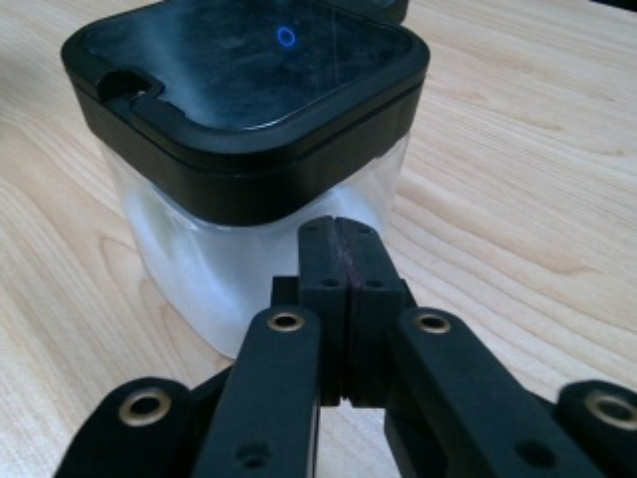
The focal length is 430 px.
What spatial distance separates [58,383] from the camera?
13.1cm

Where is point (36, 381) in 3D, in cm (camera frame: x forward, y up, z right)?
(13.1, -4.5, -8.9)

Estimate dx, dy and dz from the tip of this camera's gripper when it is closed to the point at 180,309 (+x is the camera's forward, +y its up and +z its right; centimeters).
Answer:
(3.4, -1.8, -5.1)

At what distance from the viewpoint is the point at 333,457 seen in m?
0.123

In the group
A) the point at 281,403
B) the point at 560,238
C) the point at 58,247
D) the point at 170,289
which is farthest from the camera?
the point at 560,238

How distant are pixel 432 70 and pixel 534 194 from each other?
0.411 feet

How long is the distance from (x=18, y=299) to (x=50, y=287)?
0.036ft

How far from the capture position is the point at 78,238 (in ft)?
0.565

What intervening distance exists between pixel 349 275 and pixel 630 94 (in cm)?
29.1

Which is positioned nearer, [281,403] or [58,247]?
[281,403]

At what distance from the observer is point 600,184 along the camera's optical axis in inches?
8.53

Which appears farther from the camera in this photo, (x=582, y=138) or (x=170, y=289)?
(x=582, y=138)

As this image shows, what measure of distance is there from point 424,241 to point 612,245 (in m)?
0.080

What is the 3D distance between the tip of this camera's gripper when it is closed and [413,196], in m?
0.102

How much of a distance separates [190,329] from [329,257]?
0.080m

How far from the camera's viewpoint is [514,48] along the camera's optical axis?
0.322 m

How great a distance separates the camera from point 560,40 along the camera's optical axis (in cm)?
33.5

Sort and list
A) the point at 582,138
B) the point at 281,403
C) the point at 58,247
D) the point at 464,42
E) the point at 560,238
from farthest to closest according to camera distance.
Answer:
the point at 464,42 > the point at 582,138 > the point at 560,238 > the point at 58,247 > the point at 281,403

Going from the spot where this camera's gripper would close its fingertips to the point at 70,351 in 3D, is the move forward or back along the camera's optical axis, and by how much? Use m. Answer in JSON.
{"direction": "forward", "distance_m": 0.026}

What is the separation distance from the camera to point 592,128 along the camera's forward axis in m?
0.252

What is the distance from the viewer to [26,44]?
290mm

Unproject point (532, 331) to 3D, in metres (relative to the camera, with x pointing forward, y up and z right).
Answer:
(0.156, -0.033, 0.075)

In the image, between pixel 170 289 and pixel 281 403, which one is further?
pixel 170 289

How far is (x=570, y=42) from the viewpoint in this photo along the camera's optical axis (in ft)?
1.094

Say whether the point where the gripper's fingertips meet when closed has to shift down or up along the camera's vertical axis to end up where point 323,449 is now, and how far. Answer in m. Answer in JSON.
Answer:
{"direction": "down", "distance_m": 0.054}

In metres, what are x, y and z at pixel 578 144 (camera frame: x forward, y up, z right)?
(0.239, 0.051, 0.140)
